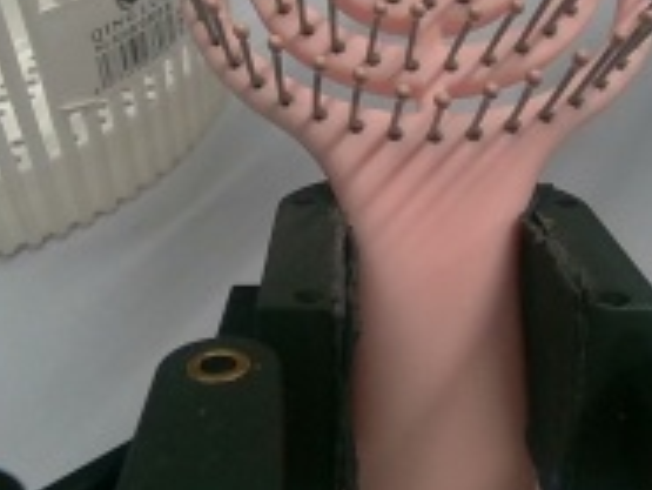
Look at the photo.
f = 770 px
Straight-line distance, pixel 551,283 to the pink handle located at 435,357 (centimeters)?
Answer: 1.6 centimetres
How far away does the pink handle located at 435,357 sit from the point where this was shot (centimeters)?
Answer: 9.0 centimetres
how far apart pixel 241,118 and pixel 230,382
Answer in centimeters.
Answer: 20.6 centimetres
Let me know the depth of pixel 551,283. Answer in centimeters.
Answer: 8.3 centimetres
Ranking pixel 241,118 and pixel 86,368 by distance from the camera, which comes out farther?
Answer: Pixel 241,118
Check whether pixel 139,75 lies at a greater depth than pixel 488,393. Return a boolean.
Answer: True
Do you think pixel 230,382 or pixel 498,326 is closer to the camera?
Answer: Pixel 230,382
In three-dimensional space, how far apart are pixel 488,393 and pixel 86,368 (centimeters)?
Answer: 13.6 centimetres
